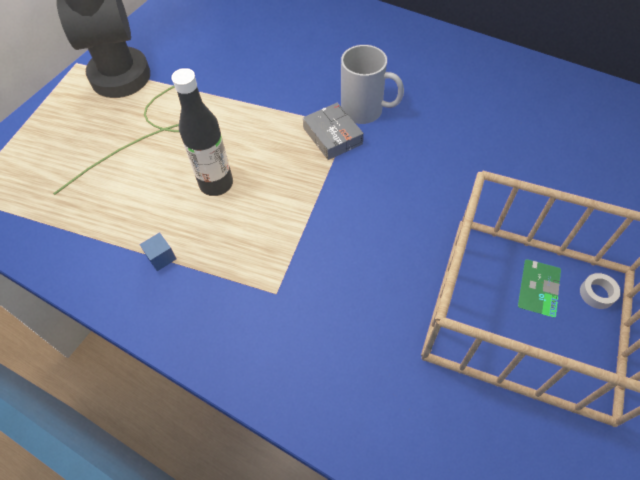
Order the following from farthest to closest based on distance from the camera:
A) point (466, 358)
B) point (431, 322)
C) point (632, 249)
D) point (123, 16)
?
point (123, 16) > point (632, 249) > point (431, 322) > point (466, 358)

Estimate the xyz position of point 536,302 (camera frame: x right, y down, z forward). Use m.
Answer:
(0.319, 0.092, 0.782)

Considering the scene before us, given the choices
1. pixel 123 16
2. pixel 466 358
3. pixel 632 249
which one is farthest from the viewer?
pixel 123 16

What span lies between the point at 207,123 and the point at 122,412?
1.181 metres

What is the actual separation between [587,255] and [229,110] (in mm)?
668

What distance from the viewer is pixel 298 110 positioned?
100.4 centimetres

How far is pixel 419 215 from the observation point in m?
0.870

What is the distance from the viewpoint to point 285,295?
799 millimetres

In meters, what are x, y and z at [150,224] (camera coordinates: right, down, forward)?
(-0.278, -0.025, 0.872)

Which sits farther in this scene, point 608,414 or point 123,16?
point 123,16

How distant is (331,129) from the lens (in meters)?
0.933

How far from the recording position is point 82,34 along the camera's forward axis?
91.7 centimetres

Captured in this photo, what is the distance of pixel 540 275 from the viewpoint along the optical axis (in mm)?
805

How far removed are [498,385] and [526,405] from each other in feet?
0.143

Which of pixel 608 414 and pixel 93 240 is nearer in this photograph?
pixel 608 414

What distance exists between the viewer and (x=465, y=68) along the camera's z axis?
3.455ft

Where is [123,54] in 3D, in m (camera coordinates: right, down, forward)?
(-0.367, -0.347, 0.993)

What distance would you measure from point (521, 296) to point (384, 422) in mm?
280

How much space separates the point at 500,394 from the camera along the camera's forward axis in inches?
28.07

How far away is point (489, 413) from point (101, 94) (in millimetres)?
885

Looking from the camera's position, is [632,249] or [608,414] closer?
[608,414]

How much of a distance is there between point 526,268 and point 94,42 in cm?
82.5

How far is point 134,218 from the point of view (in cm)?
87.9
